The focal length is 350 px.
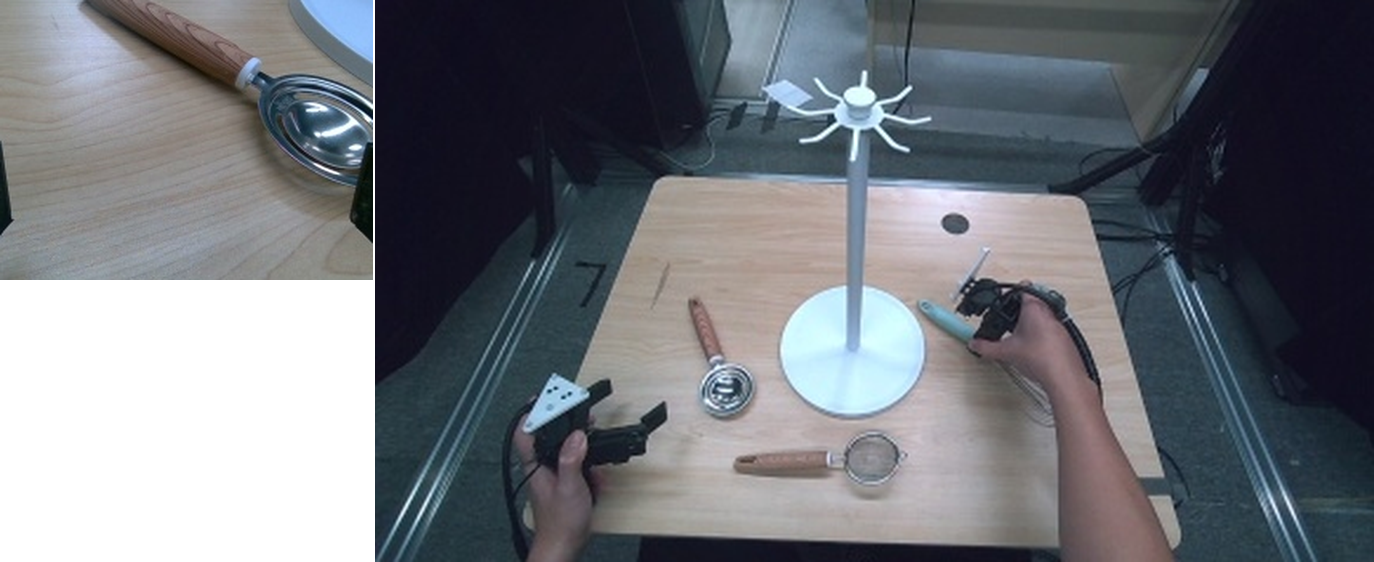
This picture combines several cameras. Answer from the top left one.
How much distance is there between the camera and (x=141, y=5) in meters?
0.197

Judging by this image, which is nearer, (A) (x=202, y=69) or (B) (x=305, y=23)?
(A) (x=202, y=69)

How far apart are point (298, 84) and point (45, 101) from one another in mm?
127

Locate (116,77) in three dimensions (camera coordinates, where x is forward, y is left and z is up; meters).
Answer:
(0.175, 0.036, 0.032)

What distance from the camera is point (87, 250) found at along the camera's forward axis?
0.371 ft

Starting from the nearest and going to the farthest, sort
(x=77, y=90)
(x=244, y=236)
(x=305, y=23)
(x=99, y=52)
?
(x=244, y=236) → (x=77, y=90) → (x=99, y=52) → (x=305, y=23)

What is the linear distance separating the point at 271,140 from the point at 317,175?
0.085 feet

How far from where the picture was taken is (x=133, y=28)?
0.199 meters

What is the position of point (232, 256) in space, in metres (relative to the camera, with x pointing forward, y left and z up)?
(0.126, -0.016, -0.042)

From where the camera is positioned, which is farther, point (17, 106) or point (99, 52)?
point (99, 52)

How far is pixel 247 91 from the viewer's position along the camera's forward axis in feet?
0.636

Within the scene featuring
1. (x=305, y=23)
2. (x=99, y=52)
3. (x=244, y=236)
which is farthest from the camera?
(x=305, y=23)

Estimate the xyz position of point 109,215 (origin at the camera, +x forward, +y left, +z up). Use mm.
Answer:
(124, 28, -27)

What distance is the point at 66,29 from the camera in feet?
0.632

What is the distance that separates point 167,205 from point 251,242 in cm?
3.4

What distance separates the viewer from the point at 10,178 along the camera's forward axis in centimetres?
12.2

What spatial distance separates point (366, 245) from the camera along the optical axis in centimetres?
14.5

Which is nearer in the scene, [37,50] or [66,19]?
[37,50]

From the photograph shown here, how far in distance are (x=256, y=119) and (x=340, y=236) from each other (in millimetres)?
66

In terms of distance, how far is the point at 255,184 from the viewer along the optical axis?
0.498ft

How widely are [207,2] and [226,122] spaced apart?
0.400ft

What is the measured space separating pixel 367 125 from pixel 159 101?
0.341 ft

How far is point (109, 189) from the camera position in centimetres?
13.1
